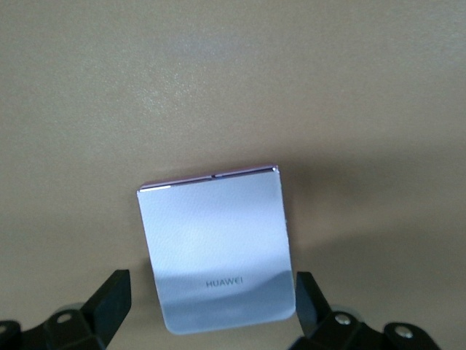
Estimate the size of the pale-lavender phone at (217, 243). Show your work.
Real size ≈ 8.1 cm
Edges: (207, 176), (230, 327)
Size in the image = √((230 - 207)² + (327 - 176)²) = 153 px
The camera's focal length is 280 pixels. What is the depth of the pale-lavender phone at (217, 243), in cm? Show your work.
Depth = focal length · real size / size in the image = 280 · 8.1 / 153 = 14.8 cm
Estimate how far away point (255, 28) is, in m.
0.145
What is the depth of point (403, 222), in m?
0.159
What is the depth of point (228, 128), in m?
0.153
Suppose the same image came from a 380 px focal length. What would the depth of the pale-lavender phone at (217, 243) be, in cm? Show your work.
Depth = focal length · real size / size in the image = 380 · 8.1 / 153 = 20.1 cm
